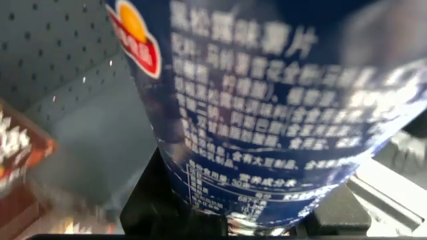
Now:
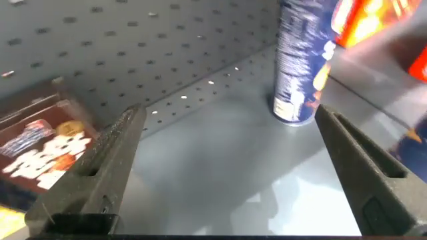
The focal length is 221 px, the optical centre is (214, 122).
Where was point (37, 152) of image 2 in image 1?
out of view
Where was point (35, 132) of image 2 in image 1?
out of view
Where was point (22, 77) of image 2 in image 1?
out of view
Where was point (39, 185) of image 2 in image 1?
out of view
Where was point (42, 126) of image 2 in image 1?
out of view
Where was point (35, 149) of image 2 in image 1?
out of view
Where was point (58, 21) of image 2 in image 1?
out of view
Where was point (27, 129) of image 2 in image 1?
out of view
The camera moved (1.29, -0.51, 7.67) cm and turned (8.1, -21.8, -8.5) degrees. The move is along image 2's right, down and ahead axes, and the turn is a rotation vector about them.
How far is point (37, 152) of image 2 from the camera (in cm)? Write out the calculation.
Match in image 1: out of view, so can't triangulate
Estimated depth ≈ 20.5 cm
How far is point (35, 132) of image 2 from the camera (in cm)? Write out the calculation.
Match in image 1: out of view, so can't triangulate
Estimated depth ≈ 19.2 cm
